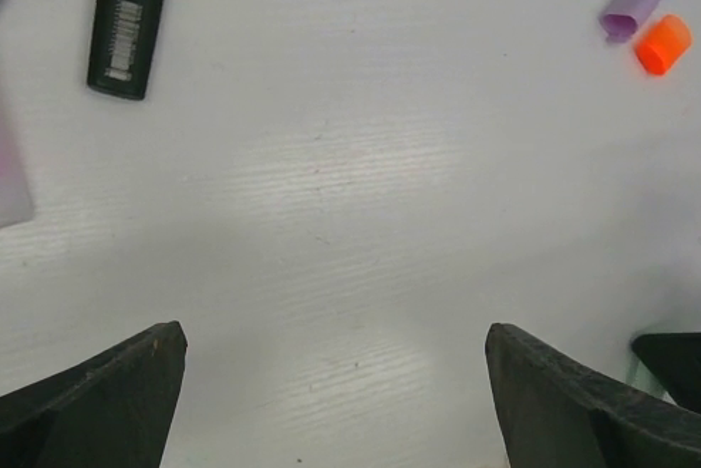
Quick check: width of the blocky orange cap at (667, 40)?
36 mm
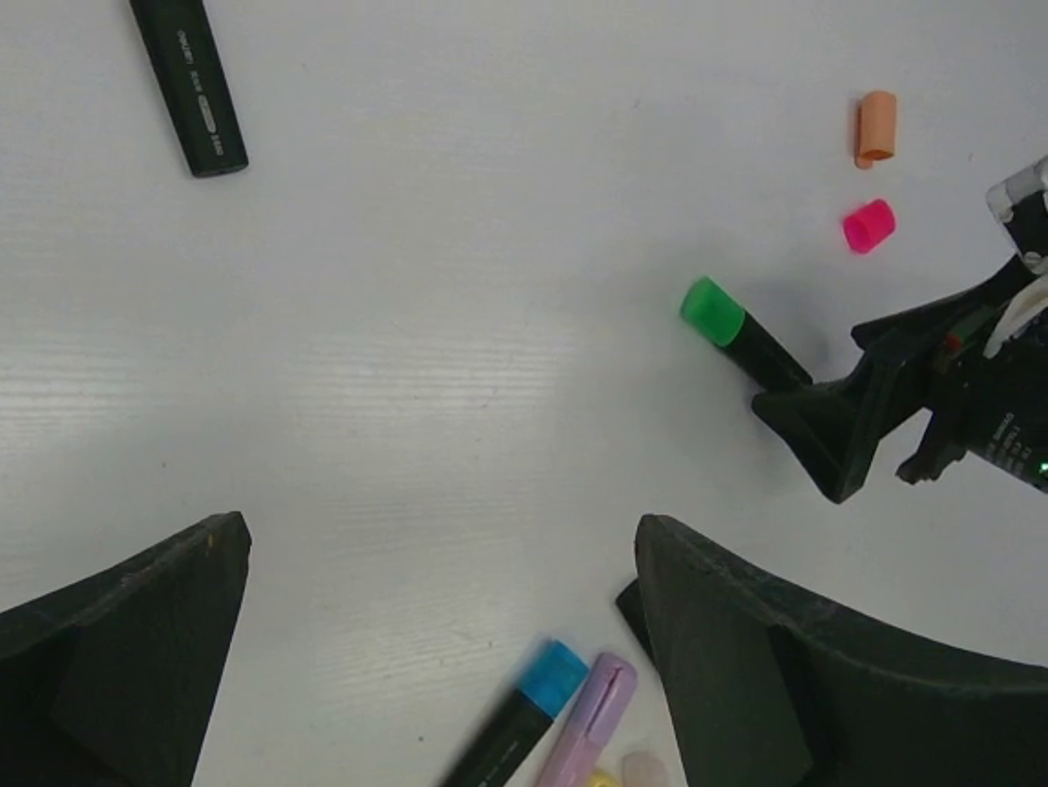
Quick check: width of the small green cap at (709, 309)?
24 mm
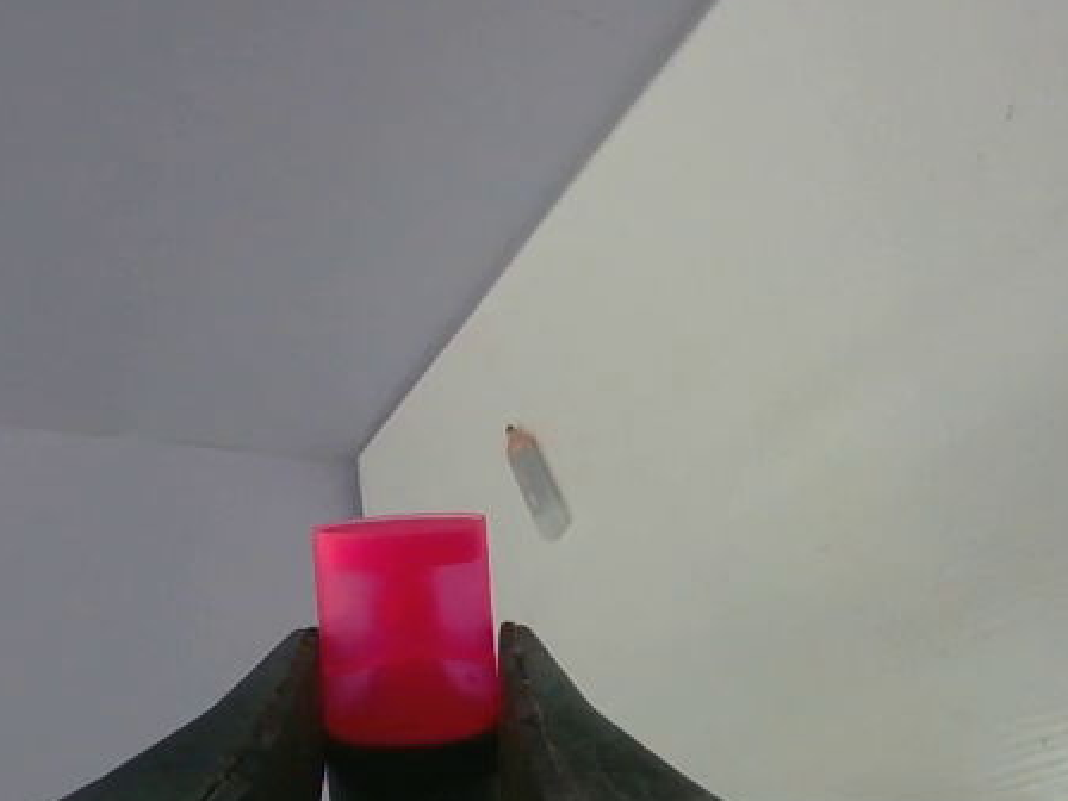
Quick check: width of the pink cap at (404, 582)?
26 mm
